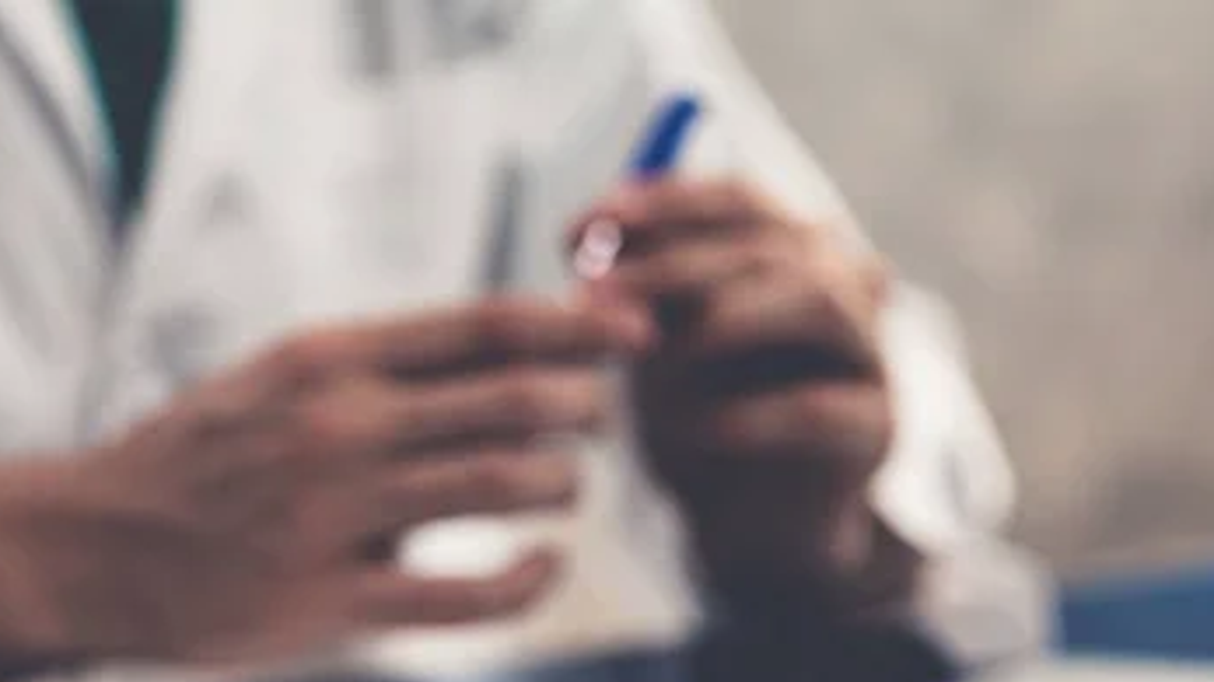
> From the camera, how far is the blue pen located at (641, 169)?
1.69 m
